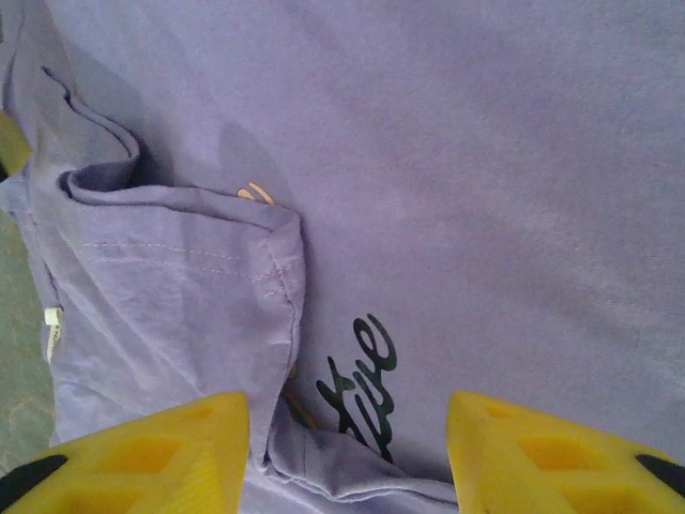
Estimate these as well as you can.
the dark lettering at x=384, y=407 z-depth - 0.149 m
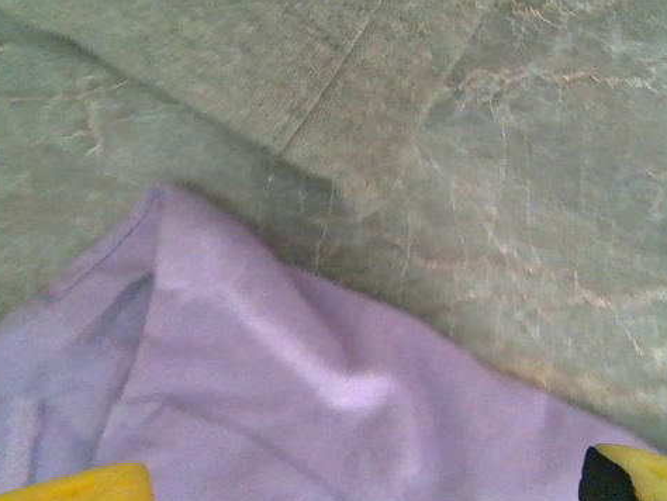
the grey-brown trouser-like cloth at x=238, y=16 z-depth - 0.113 m
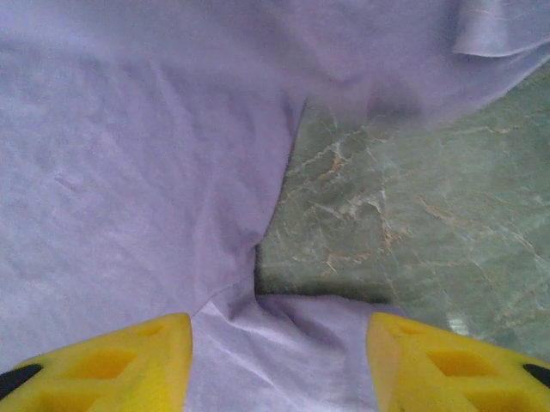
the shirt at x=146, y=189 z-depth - 0.186 m
